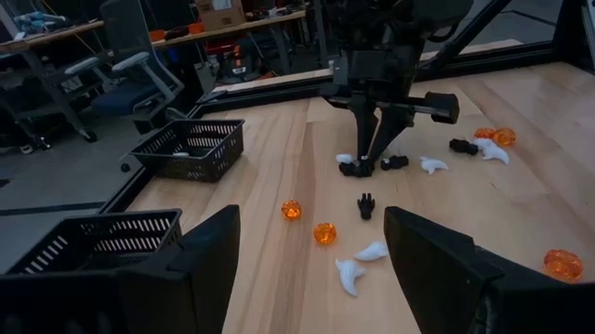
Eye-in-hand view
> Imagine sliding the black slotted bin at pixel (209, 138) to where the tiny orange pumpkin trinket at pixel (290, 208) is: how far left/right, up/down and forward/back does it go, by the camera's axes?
0.14 m to the right, 0.10 m down, 0.17 m back
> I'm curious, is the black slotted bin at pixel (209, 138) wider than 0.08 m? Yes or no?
yes
